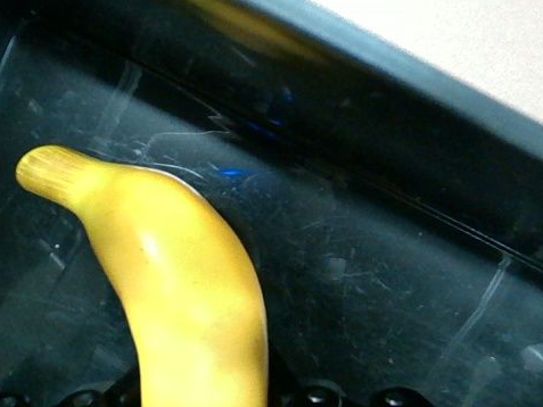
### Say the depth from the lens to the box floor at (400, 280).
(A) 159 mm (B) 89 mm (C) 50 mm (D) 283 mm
A

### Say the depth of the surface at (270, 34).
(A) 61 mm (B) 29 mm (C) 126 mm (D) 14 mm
A

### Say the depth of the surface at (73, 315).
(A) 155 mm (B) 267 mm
A

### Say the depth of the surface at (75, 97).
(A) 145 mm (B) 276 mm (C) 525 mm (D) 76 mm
A

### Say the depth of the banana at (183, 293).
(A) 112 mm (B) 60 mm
A

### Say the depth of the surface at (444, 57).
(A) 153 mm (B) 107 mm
A

